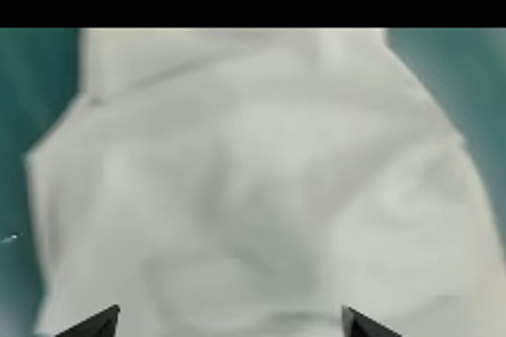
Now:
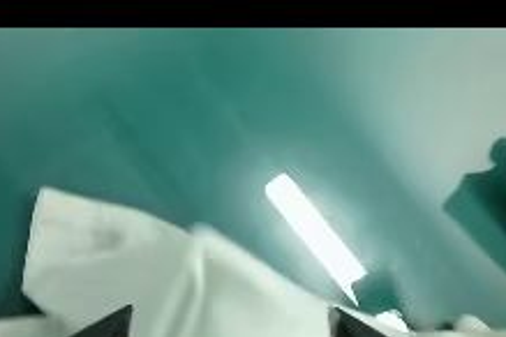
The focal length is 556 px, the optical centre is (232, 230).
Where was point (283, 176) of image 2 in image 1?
out of view
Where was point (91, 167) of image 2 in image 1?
out of view
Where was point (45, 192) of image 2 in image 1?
out of view
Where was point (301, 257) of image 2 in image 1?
out of view
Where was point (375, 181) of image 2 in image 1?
out of view
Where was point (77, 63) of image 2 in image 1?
out of view
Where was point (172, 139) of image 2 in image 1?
out of view
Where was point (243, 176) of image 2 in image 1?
out of view
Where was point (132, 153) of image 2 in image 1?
out of view
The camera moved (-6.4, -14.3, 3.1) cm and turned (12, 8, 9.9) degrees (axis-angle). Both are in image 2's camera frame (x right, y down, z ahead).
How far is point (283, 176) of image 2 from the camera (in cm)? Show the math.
In image 1: out of view, so can't triangulate
Estimated depth ≈ 43.2 cm
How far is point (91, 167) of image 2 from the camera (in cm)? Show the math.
In image 1: out of view, so can't triangulate
Estimated depth ≈ 37.5 cm
